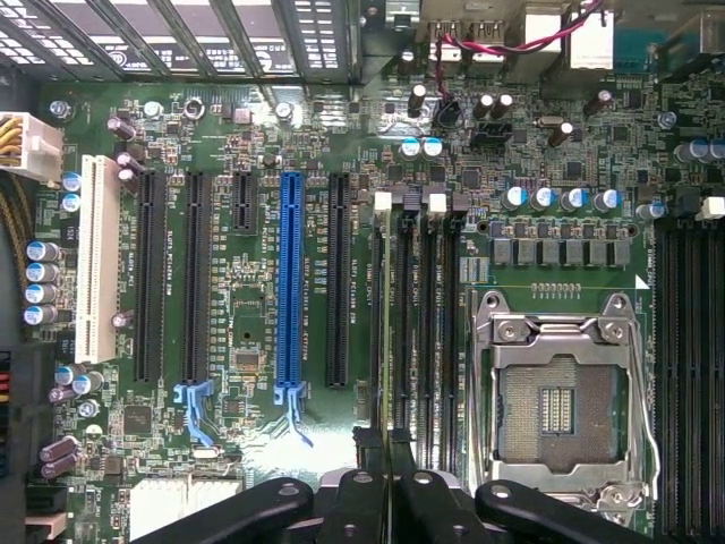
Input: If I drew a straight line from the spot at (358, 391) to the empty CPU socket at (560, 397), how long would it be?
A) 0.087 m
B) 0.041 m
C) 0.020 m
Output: A
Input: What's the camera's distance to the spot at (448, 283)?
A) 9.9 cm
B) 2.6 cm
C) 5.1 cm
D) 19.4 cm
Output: D
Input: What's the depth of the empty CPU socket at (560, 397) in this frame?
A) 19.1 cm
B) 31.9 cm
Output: A
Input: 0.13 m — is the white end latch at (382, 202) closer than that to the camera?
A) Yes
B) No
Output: B
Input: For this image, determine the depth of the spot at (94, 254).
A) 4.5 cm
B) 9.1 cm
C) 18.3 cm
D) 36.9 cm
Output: C
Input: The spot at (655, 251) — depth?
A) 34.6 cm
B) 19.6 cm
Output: B
